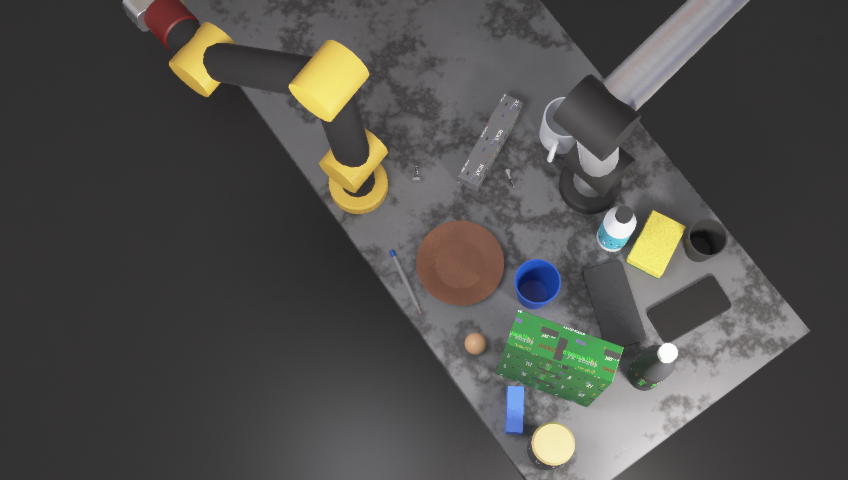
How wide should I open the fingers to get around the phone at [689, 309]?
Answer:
0.07 metres
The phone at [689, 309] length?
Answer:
0.15 metres
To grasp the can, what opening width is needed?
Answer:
0.08 metres
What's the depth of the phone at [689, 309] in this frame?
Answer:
2.15 metres
